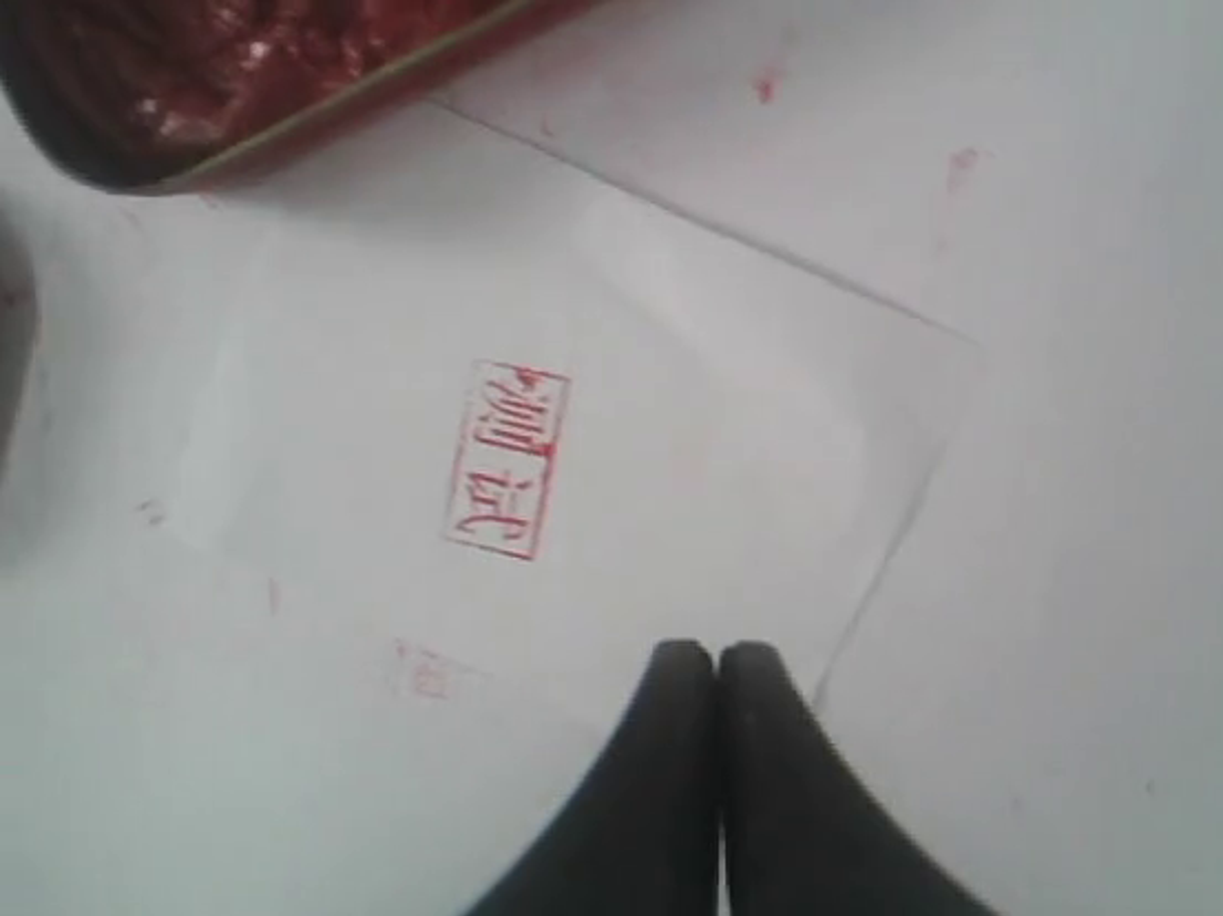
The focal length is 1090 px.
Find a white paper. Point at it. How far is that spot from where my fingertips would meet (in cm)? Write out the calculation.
Where the fingertips would meet: pixel (719, 794), depth ≈ 12.0 cm
White paper: pixel (542, 421), depth ≈ 22.1 cm
Forward = object depth - fingertip depth = 22.1 - 12.0 = 10.1 cm
Right of the fingertips ≈ -3.4 cm
Down from the fingertips ≈ -4.7 cm
Total distance = √(forward² + right² + down²) = √(10.1² + (-3.4)² + (-4.7)²) = 11.6 cm
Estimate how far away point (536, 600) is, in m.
0.228
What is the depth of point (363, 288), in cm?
22.0
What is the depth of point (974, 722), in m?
0.221
